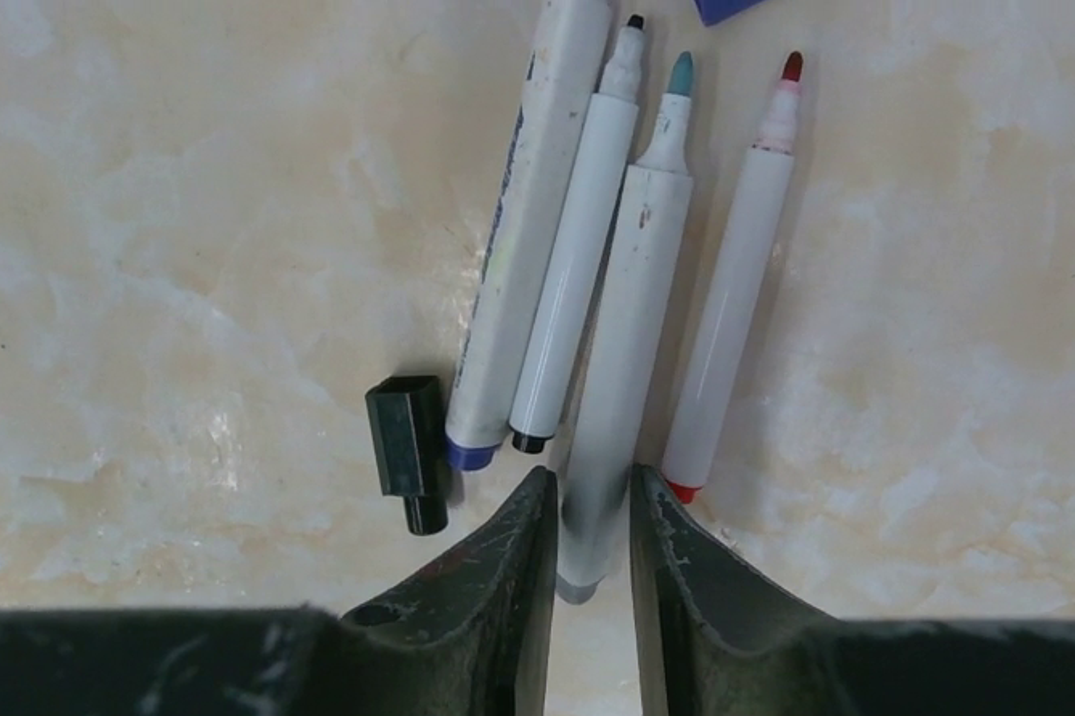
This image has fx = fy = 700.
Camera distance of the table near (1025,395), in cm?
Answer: 14.1 cm
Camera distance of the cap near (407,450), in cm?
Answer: 14.4 cm
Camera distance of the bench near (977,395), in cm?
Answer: 14.2 cm
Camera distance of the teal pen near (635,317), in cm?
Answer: 13.4 cm
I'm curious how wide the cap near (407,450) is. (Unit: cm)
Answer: 1.4 cm
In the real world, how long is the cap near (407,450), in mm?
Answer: 35 mm
